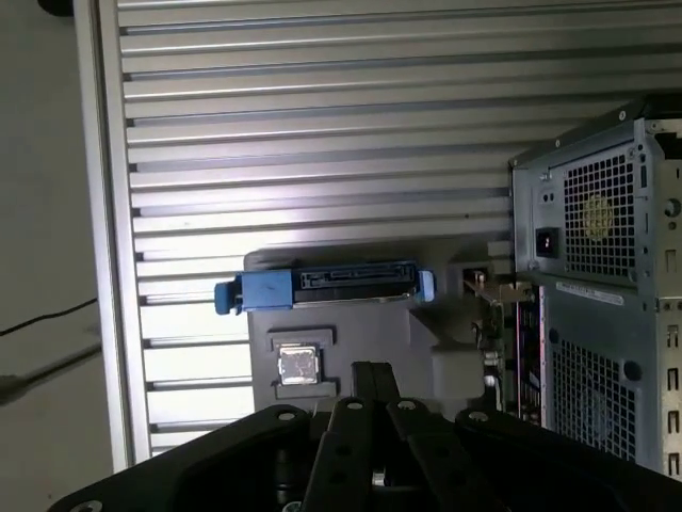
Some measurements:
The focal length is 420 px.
[request] Which is closest to the camera between the spot at pixel (552, 32) and the spot at pixel (568, 337)?
a: the spot at pixel (552, 32) b: the spot at pixel (568, 337)
[reply] b
[request] Where along the depth axis is the spot at pixel (59, 326), counting from the camera?
a: 118.2 cm b: 61.4 cm c: 16.5 cm d: 31.8 cm
[reply] a
[request] Depth reading at the spot at pixel (211, 53)?
a: 22.8 cm b: 36.8 cm
[reply] b
[request] How far back from the lens is the spot at pixel (230, 317)?
a: 19.6 cm b: 38.0 cm c: 10.1 cm
[reply] b
